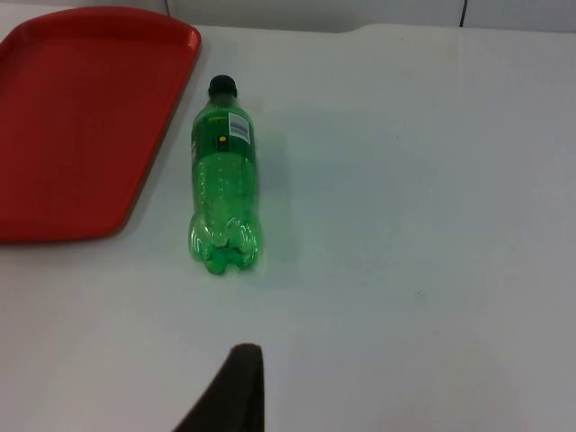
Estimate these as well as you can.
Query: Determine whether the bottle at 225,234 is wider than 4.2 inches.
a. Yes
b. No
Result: b
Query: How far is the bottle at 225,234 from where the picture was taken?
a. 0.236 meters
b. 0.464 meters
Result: b
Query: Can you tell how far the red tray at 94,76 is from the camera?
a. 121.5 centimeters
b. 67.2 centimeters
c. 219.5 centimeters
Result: b
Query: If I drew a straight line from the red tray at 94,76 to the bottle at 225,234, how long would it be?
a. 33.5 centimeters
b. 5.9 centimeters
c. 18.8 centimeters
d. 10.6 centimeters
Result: a
